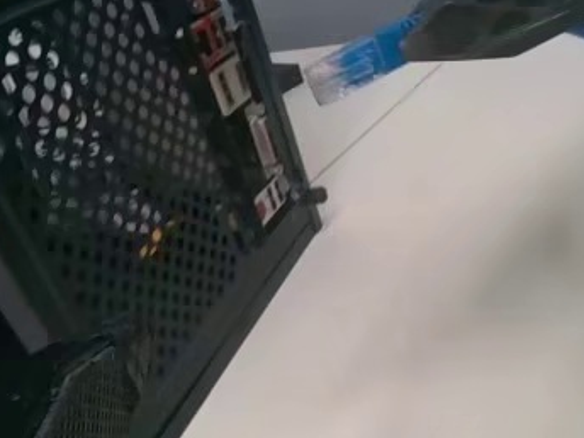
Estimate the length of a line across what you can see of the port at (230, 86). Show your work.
Real size ≈ 2.0 cm
Endpoints: (221, 63), (238, 105)
Size in the image = √((238 − 221)² + (105 − 63)²) = 45 px
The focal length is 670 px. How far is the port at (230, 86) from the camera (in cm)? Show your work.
Distance = focal length × real size / size in the image = 670 × 2.0 / 45 = 29.8 cm
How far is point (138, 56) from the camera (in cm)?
24.7
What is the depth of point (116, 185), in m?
0.24
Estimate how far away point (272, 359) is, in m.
0.30
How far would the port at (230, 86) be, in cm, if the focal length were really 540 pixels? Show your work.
Distance = focal length × real size / size in the image = 540 × 2.0 / 45 = 24.0 cm
